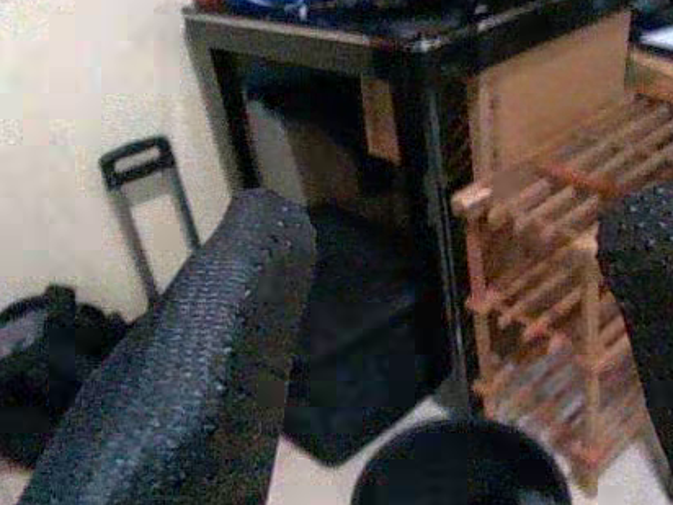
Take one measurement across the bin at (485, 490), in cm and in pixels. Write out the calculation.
Actual span: about 24.9 cm
Edge pixels: (353, 490), (569, 490)
Apparent span = 569 - 353 = 216 px
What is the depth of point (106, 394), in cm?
6.2
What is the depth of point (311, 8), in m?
1.06
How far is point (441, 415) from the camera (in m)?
1.09
